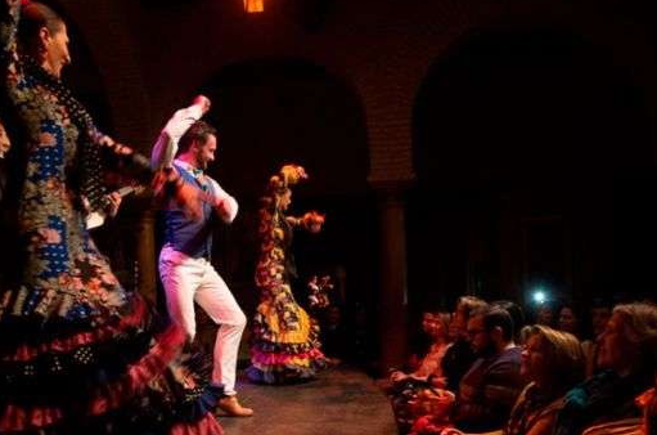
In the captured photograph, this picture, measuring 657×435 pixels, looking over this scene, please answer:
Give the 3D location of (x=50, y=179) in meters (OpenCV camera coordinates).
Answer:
(-0.91, -0.12, 2.06)

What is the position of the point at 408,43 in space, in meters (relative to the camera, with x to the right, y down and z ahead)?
(1.00, -2.20, 8.35)

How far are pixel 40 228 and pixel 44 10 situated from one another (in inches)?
31.1

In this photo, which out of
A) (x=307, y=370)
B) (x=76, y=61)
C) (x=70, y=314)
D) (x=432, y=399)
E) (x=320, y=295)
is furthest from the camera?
(x=76, y=61)

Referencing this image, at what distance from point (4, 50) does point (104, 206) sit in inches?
23.4

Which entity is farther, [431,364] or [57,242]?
[431,364]

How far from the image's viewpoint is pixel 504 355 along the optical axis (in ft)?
12.6

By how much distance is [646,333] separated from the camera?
2.54 m

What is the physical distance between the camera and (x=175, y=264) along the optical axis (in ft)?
12.0

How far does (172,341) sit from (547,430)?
1748 mm

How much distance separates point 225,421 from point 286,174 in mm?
2664

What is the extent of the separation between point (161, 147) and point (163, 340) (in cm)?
85

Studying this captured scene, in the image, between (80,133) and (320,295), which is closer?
(80,133)

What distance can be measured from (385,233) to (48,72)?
22.0 ft

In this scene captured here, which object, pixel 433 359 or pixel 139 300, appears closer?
pixel 139 300

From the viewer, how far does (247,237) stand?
1080cm

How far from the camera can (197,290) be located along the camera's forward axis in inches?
151

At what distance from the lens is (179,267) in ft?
12.0

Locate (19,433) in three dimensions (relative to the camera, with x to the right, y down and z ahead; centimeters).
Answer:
(-91, 63, 181)

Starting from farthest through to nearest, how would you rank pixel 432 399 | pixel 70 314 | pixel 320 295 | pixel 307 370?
1. pixel 320 295
2. pixel 307 370
3. pixel 432 399
4. pixel 70 314

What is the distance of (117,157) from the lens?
2.17 metres

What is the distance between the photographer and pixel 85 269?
6.78 feet

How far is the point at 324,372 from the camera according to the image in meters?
6.46
